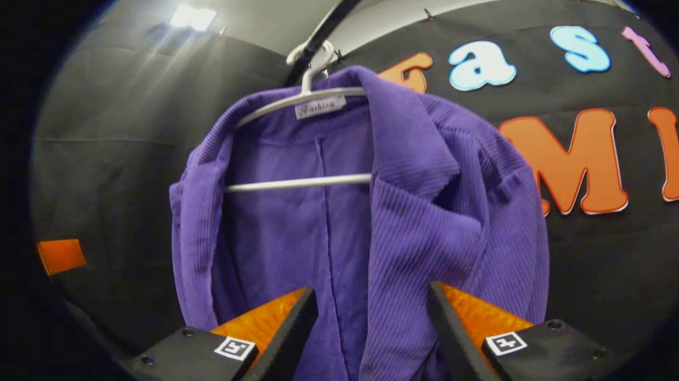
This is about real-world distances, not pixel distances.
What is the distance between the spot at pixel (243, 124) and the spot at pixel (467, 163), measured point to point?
0.256 m
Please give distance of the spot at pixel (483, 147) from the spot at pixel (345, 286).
0.199 m
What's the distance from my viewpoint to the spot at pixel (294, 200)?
0.254 m
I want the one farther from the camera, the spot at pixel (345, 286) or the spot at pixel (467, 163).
the spot at pixel (345, 286)
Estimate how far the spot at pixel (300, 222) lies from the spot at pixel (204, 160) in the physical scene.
0.144 m
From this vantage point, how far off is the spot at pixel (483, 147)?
0.161 m
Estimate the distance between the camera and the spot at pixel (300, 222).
0.251 m
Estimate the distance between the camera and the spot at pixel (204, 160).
0.243 m
